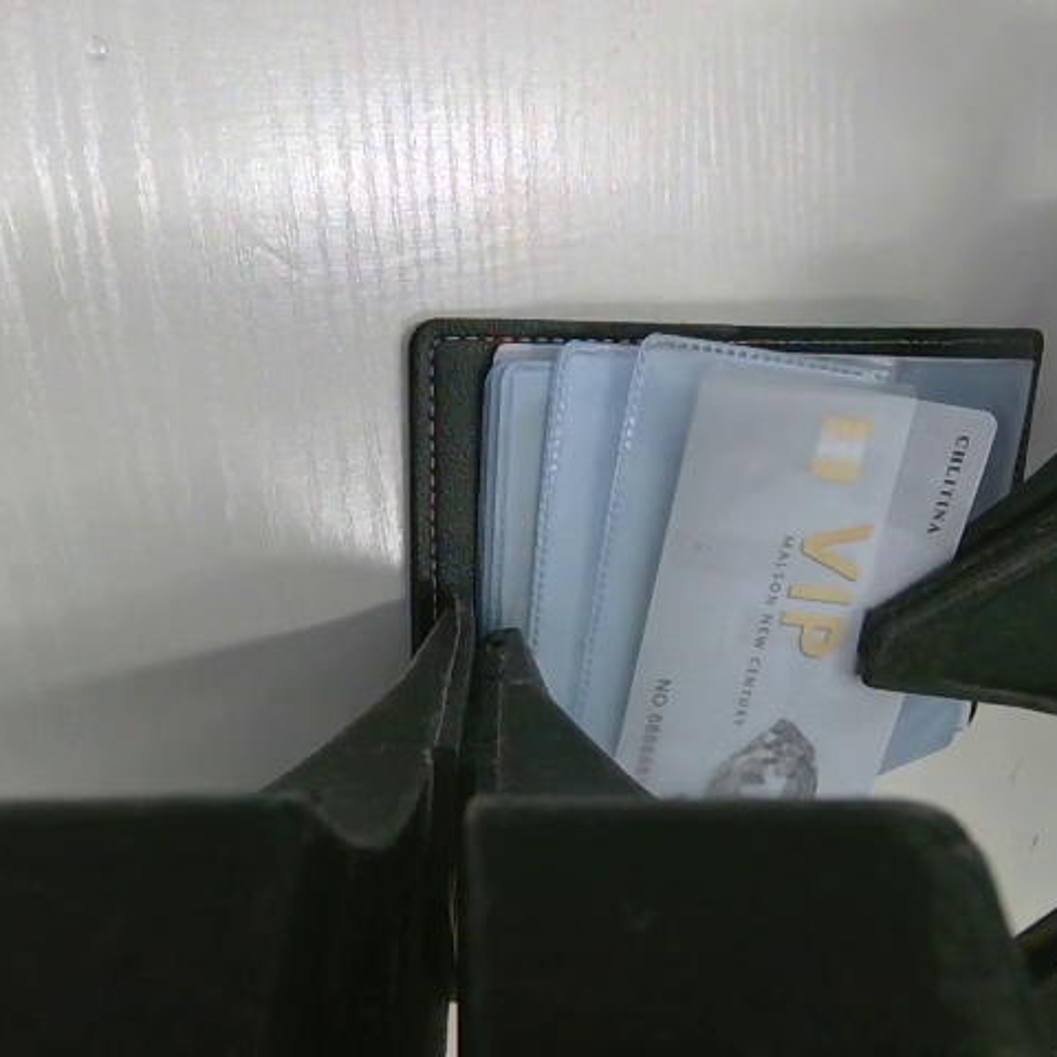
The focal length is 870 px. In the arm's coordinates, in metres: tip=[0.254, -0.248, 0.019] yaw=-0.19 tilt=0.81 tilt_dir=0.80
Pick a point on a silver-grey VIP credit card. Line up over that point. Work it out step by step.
Silver-grey VIP credit card: at (804, 593)
Going straight down, the gripper lands at: (469, 633)
Error right in the image ~ 0.054 m
Error up in the image ~ 0.007 m
Image right, in the arm's axes = (cos(yaw), sin(yaw)) = (cos(-0.19), sin(-0.19)) = (0.982, -0.189)
Image up, in the arm's axes = (-sin(yaw), cos(yaw)) = (0.189, 0.982)
Move = error right * image right + error up * image up = 0.054 * (0.982, -0.189) + 0.007 * (0.189, 0.982) = (0.054, -0.003) m
Goal = tip + move = (0.254, -0.248) + (0.054, -0.003) = (0.308, -0.251) m
Length of the move = sqrt(0.054**2 + (-0.003)**2) = 0.054 m
Lined up before the move (within 0.02 m)? 0.054 >= 0.02, so no
